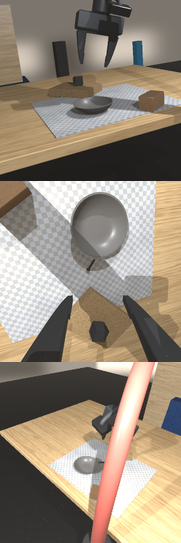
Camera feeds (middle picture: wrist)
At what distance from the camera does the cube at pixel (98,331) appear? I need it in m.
The cube at pixel (98,331) lies at roughly 0.276 m from the camera.
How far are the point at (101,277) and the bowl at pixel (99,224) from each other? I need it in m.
Measured point to point, the point at (101,277) and the bowl at pixel (99,224) are 0.121 m apart.
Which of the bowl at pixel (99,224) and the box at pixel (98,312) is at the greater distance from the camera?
Of the bowl at pixel (99,224) and the box at pixel (98,312), the one with the larger depth is the box.
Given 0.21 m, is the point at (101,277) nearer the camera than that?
no
